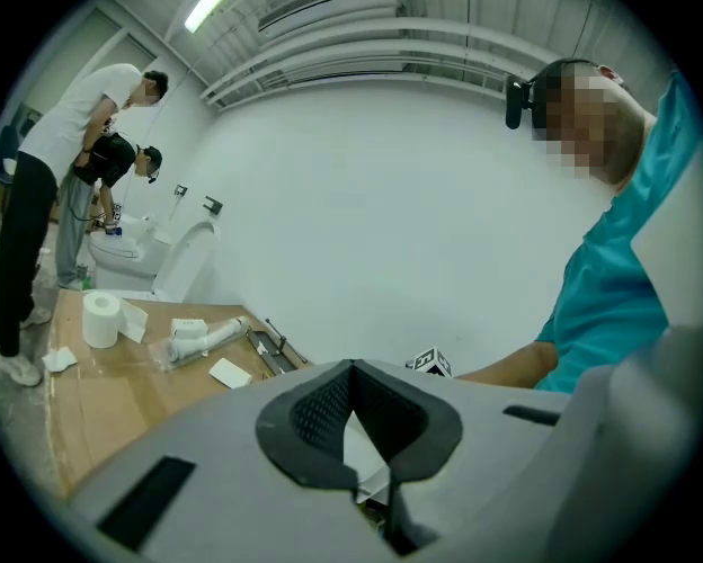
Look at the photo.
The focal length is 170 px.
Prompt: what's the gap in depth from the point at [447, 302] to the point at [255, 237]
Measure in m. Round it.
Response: 0.31

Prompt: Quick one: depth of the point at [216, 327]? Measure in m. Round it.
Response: 0.52

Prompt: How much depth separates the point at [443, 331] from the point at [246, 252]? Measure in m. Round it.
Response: 0.32

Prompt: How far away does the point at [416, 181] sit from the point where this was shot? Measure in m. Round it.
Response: 0.70

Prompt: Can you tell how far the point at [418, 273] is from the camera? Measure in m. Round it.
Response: 0.65

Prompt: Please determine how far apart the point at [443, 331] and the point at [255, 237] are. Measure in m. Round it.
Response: 1.08

